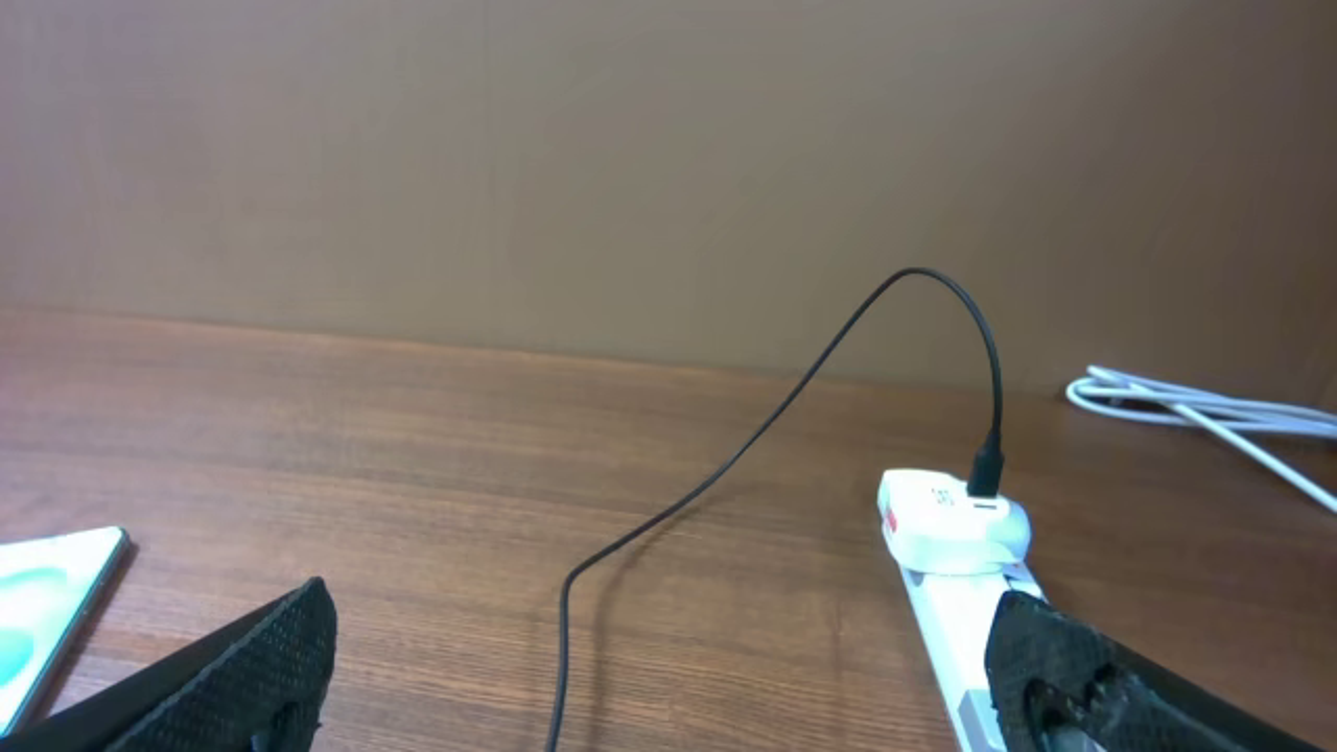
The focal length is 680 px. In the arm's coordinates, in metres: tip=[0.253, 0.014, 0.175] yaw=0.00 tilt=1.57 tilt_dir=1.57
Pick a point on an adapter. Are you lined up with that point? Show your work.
Adapter: at (951, 519)
Where the gripper would land if it went straight down: below the picture
Gap right in the picture ≈ 0.152 m
Gap up in the picture ≈ 0.207 m
Picture right, in the arm's axes = (cos(yaw), sin(yaw)) = (cos(0.00), sin(0.00)) = (1.000, 0.000)
Picture up, in the arm's axes = (-sin(yaw), cos(yaw)) = (0.000, 1.000)
Move = gap right · picture right + gap up · picture up = 0.152 · (1.000, 0.000) + 0.207 · (0.000, 1.000) = (0.152, 0.207) m
New position = tip + move = (0.253, 0.014) + (0.152, 0.207) = (0.405, 0.221) m
Length of the move = √(0.152² + 0.207²) = 0.257 m
Lined up (within 0.02 m)? 0.257 ≥ 0.02, so no
